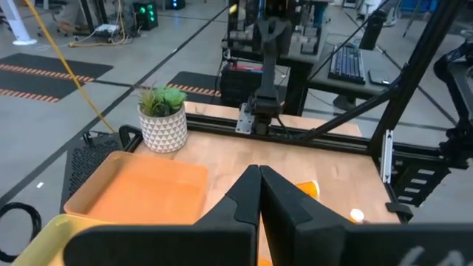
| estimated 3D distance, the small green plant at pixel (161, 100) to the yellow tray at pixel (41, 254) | 16 inches |
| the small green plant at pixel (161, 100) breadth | 5 inches |
